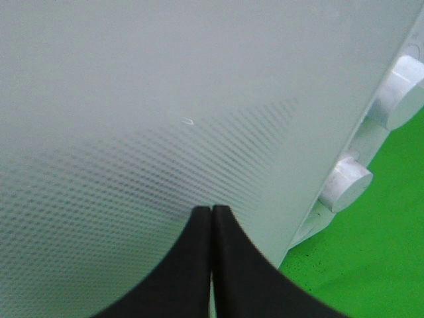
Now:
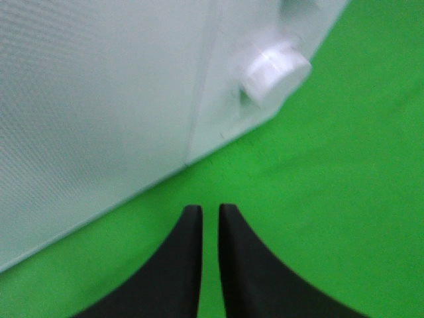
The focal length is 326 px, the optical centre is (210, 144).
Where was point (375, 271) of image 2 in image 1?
out of view
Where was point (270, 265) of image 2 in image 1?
on the gripper
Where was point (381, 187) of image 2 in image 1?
out of view
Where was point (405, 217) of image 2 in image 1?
out of view
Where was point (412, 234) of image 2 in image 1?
out of view
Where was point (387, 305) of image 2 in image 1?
out of view
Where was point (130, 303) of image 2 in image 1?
on the gripper
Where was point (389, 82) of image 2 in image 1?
out of view
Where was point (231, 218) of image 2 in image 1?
on the gripper
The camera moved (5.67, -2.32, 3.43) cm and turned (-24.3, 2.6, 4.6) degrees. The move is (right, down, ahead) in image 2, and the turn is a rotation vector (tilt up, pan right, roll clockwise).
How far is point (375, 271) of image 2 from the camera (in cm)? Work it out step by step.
In image 1: out of view, so can't triangulate
Depth ≈ 26.3 cm
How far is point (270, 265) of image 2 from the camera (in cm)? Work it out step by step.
In image 1: it moves with the camera, so can't triangulate
Depth ≈ 7.8 cm
